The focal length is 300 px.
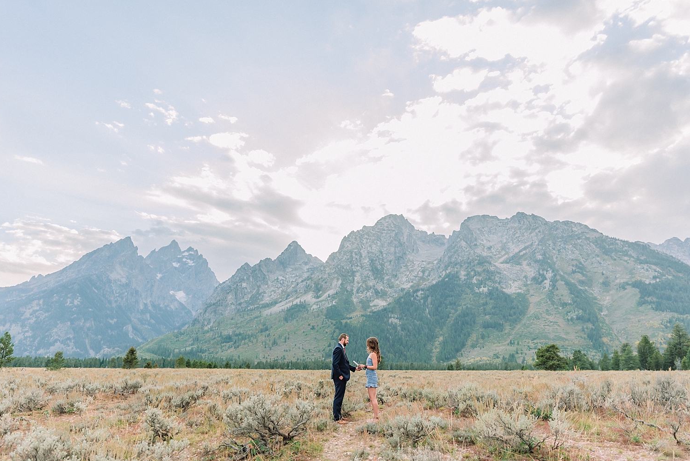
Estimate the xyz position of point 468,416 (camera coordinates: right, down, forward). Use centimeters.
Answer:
(420, 643, 1019)

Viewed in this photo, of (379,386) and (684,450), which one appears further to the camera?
(379,386)

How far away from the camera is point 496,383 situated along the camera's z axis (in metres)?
16.3

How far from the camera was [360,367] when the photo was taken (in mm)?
10741

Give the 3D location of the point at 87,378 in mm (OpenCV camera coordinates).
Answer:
(-14338, 8366, 16425)

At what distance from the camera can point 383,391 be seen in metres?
14.2

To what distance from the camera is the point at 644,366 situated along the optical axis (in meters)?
65.7

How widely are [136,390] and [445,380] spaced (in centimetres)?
1845

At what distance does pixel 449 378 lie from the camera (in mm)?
23459

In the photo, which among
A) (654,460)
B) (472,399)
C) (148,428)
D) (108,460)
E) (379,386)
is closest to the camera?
(108,460)

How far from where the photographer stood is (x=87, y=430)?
7.37 meters

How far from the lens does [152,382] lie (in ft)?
54.7

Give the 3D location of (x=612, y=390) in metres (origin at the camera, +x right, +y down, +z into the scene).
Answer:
(9.80, 5.94, 10.98)

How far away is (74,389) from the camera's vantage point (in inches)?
548

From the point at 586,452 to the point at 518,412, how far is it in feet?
4.99

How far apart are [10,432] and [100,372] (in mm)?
19460

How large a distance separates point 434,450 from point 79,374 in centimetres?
2500

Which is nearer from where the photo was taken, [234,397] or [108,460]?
[108,460]

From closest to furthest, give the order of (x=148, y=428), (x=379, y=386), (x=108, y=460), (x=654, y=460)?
(x=108, y=460) < (x=654, y=460) < (x=148, y=428) < (x=379, y=386)

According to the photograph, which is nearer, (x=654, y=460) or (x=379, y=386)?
(x=654, y=460)

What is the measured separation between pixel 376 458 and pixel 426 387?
9.28 metres

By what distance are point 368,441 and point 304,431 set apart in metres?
1.89

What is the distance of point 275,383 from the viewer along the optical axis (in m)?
16.8
